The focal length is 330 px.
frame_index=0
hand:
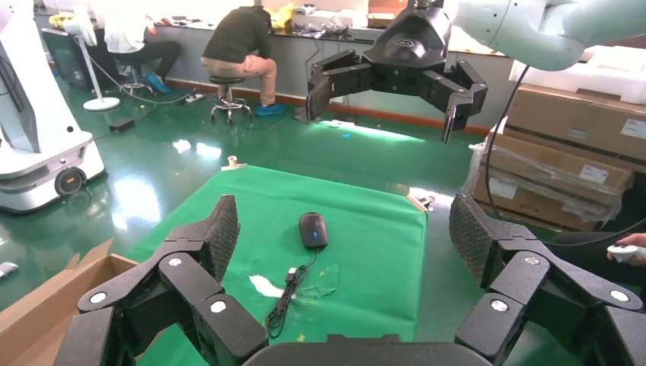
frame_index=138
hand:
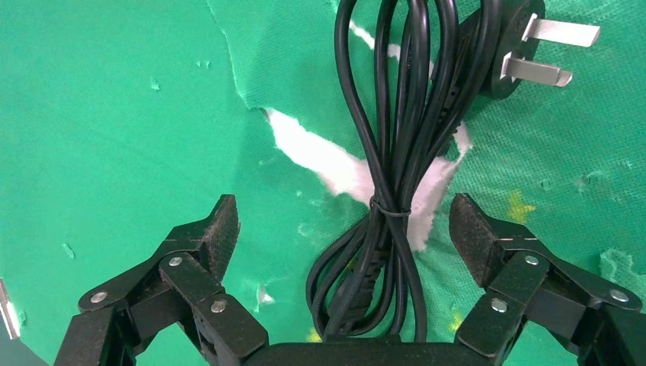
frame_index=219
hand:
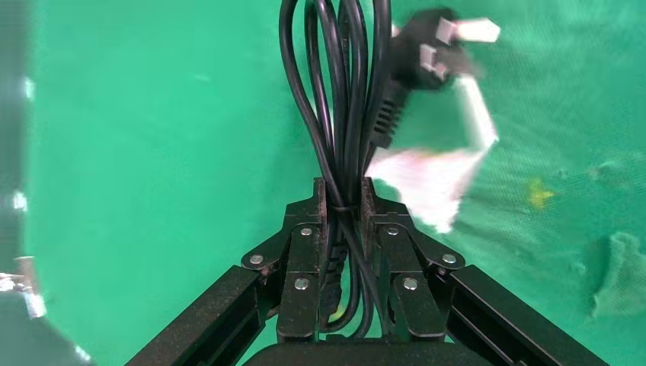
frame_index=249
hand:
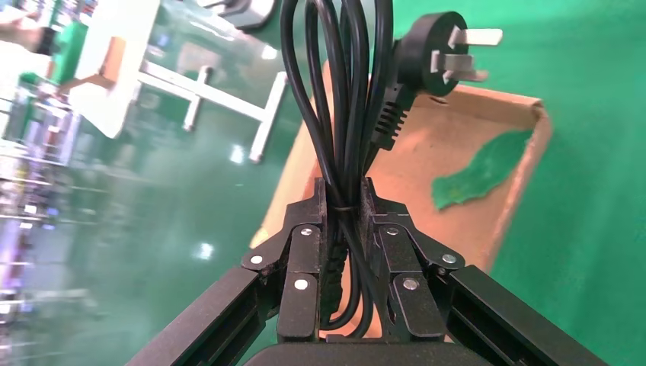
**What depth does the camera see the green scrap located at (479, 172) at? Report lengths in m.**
0.29

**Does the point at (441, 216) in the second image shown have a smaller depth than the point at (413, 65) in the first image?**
yes

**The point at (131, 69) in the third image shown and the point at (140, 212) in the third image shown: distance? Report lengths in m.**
0.12

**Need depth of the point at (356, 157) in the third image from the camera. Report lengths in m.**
0.15

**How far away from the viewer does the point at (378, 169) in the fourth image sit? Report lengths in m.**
0.36

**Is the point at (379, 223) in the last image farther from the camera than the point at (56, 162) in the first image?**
no

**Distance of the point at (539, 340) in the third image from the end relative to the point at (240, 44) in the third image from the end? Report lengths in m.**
0.22

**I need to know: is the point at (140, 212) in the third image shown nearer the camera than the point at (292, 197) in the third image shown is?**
no

